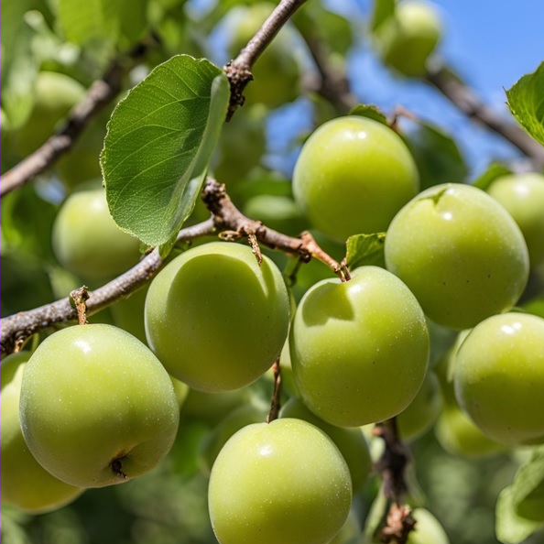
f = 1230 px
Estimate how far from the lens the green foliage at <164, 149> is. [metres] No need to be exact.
0.32 metres
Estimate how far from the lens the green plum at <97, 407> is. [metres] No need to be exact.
0.30 metres
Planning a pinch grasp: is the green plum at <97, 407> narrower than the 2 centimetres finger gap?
no
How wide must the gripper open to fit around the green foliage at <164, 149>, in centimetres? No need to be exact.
3 centimetres
